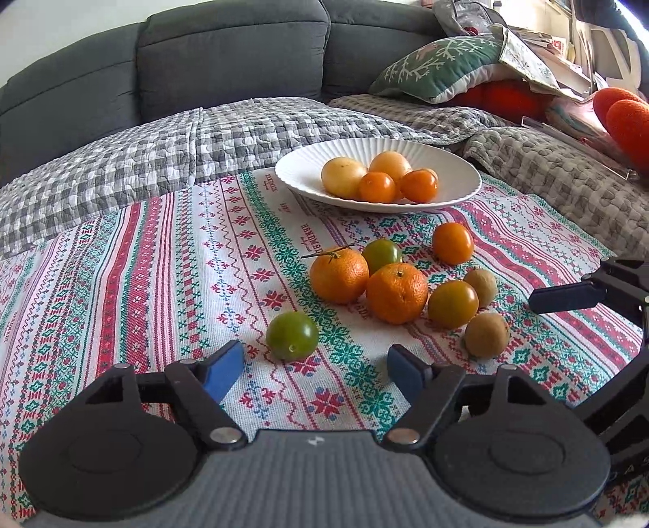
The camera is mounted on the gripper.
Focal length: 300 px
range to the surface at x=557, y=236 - 24.5 centimeters
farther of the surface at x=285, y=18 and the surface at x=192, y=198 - The surface at x=285, y=18
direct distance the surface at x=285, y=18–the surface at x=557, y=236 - 90.9 centimeters
